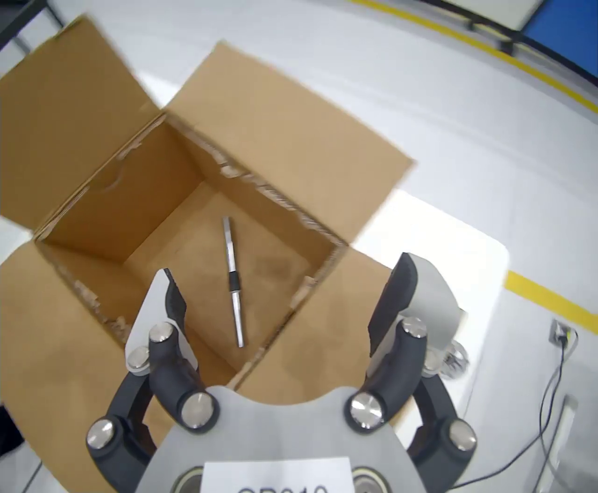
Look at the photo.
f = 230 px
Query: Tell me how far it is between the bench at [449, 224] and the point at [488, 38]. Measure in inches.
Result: I get 84.3 in.
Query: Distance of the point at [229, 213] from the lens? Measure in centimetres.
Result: Looks like 43.2 cm.
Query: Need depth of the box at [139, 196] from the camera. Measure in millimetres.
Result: That's 354 mm.
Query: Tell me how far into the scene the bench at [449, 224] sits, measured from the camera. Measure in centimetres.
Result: The depth is 42.8 cm.
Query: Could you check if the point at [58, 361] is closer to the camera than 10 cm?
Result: no
